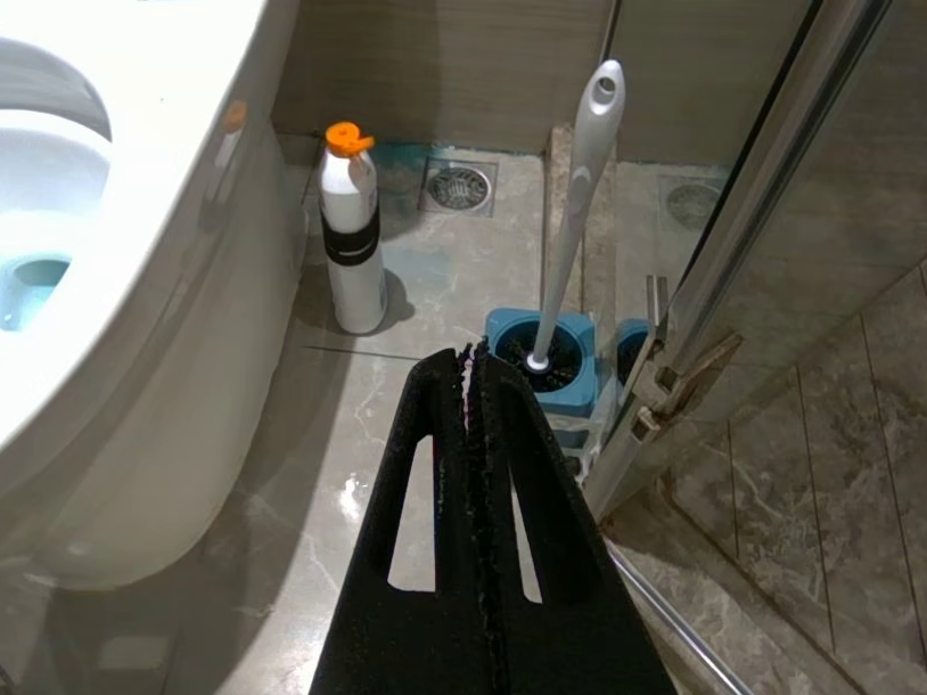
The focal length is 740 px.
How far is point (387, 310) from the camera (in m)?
0.899
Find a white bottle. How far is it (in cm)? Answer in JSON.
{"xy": [349, 172], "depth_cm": 68.1}
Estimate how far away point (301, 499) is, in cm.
78.4
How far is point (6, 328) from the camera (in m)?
0.633
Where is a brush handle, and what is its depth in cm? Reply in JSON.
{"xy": [601, 104], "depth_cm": 43.4}
